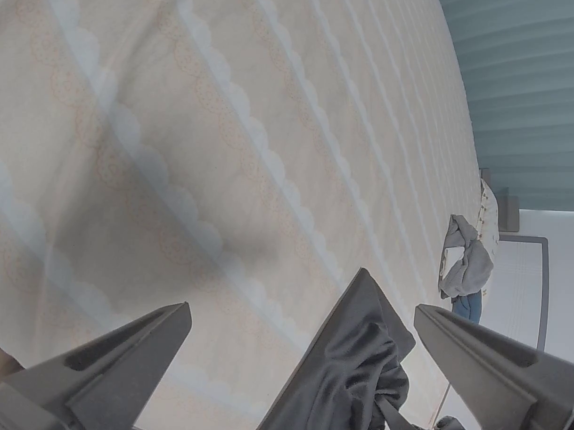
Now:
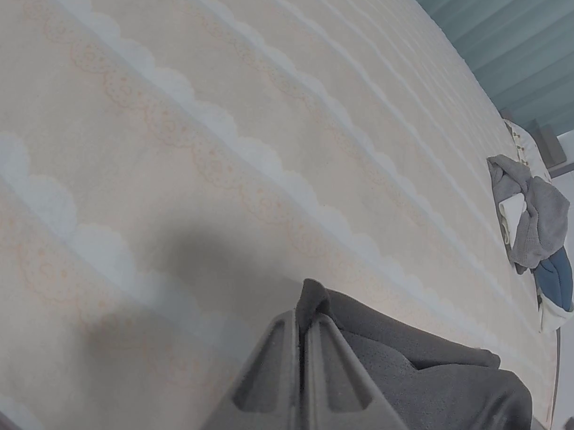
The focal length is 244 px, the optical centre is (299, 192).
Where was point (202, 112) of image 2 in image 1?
[352, 184]
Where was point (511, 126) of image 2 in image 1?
[484, 187]
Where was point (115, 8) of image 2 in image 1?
[328, 104]
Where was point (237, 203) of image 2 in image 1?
[353, 227]
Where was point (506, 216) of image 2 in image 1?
[447, 258]
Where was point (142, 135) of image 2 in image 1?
[335, 193]
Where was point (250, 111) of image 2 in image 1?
[364, 184]
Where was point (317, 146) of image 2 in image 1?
[379, 204]
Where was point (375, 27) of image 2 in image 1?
[422, 111]
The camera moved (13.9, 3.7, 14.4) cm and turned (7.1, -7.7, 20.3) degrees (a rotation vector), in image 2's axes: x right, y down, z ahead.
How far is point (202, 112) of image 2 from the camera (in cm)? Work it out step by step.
Same point in image 1: (352, 184)
Lens distortion: too large to triangulate
Estimated depth ≈ 11.3 cm
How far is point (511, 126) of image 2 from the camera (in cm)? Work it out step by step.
Same point in image 1: (484, 187)
Lens distortion: too large to triangulate
Estimated depth ≈ 100.2 cm
